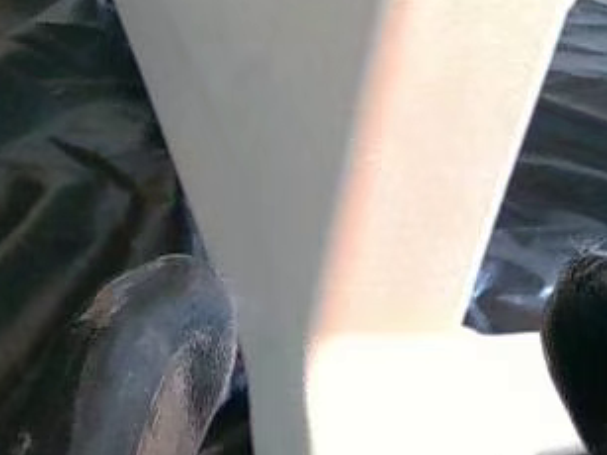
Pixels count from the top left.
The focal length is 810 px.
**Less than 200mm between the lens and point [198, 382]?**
Yes.

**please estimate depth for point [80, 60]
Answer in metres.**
0.44m.

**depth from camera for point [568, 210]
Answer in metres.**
0.38m.

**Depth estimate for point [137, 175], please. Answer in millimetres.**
351mm.

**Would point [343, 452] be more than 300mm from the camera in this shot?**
No.

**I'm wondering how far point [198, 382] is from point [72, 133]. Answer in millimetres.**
309mm.

